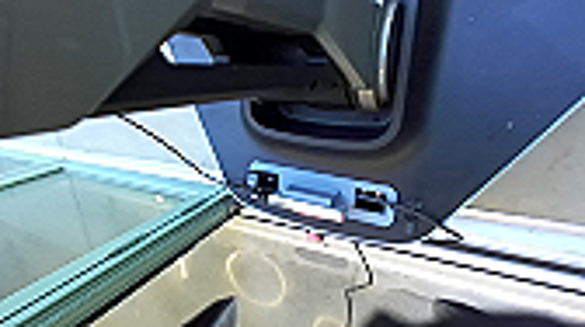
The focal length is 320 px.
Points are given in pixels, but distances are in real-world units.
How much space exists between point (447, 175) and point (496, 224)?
15.44 inches

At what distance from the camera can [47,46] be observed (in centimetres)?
10.2

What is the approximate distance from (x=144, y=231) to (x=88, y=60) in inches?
33.94

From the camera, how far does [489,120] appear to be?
33.3 centimetres

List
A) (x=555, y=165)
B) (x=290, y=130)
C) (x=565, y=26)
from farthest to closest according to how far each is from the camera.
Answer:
(x=555, y=165), (x=290, y=130), (x=565, y=26)

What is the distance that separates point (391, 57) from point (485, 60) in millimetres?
96

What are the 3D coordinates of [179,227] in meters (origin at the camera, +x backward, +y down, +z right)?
(-0.894, 0.182, -0.318)

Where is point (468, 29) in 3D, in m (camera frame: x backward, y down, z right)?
(-0.325, -0.139, 0.183)

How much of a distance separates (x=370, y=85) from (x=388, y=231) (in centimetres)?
20.0

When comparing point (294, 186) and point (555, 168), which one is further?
point (555, 168)

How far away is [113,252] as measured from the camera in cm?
80.1

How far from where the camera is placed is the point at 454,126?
34.7 centimetres

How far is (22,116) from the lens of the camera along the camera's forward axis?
0.345ft

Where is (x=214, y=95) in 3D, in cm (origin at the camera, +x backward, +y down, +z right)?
(-18.9, -4.1, -4.6)

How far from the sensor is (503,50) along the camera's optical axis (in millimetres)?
317

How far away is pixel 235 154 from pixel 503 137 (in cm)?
36.3

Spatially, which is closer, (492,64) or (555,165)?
(492,64)

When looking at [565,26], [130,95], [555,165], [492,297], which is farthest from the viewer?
[492,297]

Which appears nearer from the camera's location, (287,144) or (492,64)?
(492,64)

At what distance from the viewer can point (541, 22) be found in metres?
0.301

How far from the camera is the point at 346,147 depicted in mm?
399

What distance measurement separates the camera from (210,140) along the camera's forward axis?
530mm

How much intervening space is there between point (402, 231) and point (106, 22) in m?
0.386
